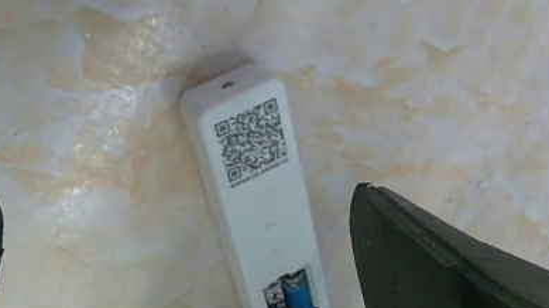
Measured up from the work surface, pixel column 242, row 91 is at 20 millimetres.
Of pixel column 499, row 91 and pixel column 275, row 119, pixel column 499, row 91 is lower.
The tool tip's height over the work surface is 78 millimetres.
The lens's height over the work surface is 196 millimetres.
